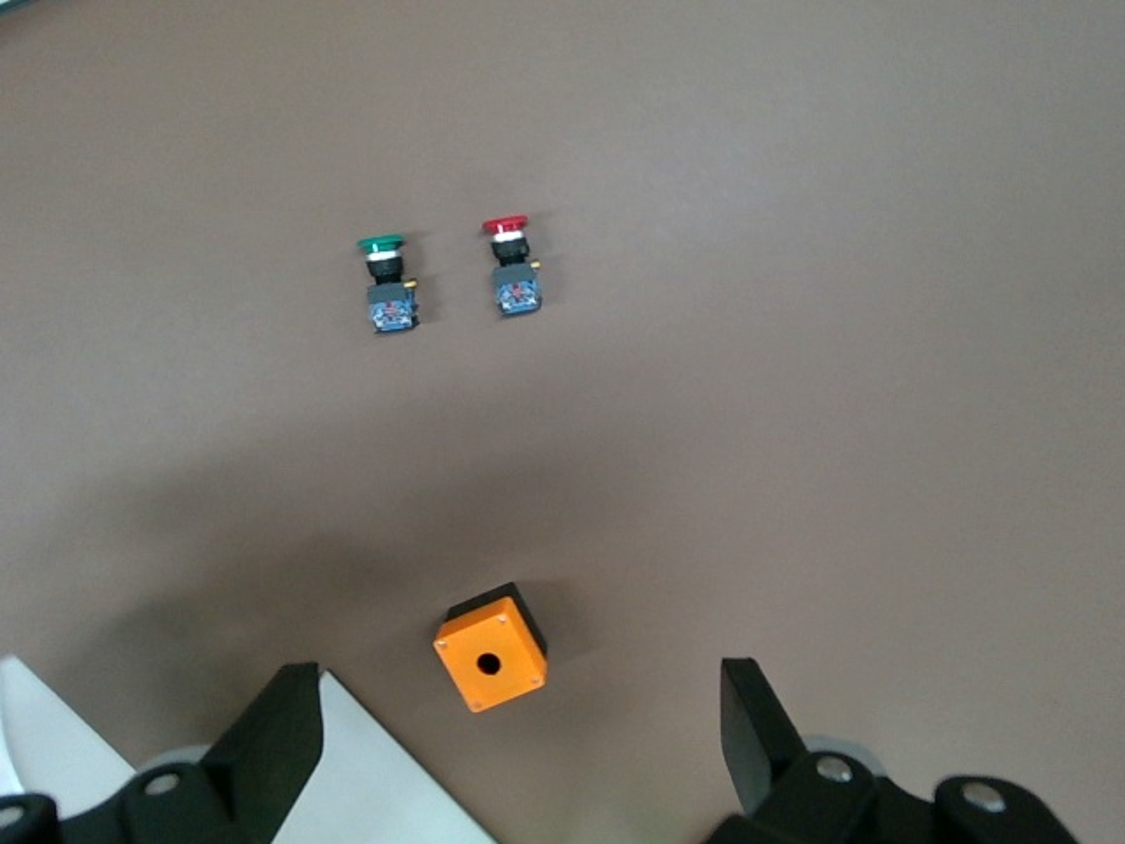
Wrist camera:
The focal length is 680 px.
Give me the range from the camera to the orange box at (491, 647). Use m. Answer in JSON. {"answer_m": 0.590}
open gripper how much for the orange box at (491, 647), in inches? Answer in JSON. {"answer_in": 3.3}
